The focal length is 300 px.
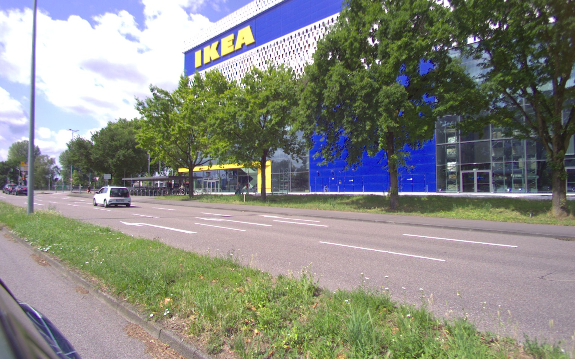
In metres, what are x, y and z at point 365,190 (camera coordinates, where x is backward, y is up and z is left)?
(-37.53, -1.46, -10.41)

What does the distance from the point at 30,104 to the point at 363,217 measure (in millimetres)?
15653

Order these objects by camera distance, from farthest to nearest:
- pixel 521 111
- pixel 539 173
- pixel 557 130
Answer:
pixel 539 173 → pixel 521 111 → pixel 557 130

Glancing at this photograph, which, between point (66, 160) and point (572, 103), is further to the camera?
point (66, 160)

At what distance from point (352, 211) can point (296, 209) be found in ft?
13.4

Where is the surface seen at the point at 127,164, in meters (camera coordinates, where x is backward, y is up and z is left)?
(-47.31, 2.11, 24.63)

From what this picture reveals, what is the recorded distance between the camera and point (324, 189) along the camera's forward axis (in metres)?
40.8

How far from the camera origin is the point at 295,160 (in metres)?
29.6

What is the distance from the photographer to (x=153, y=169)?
7584 centimetres

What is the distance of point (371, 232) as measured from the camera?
35.4 feet

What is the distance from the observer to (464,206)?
60.5 feet

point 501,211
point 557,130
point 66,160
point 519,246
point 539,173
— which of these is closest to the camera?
point 519,246

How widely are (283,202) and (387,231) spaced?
639 inches

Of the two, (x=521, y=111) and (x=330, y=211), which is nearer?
(x=521, y=111)

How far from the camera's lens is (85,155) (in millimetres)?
45397

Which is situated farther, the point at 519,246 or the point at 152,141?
the point at 152,141

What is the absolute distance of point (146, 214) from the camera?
55.5ft

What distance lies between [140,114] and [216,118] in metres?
14.7

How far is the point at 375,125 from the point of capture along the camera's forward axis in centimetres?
1615

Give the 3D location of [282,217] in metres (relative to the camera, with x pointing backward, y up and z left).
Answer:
(-16.43, -2.12, 0.02)

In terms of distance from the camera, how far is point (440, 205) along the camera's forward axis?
767 inches

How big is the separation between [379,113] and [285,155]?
1729cm

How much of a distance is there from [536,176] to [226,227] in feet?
98.7
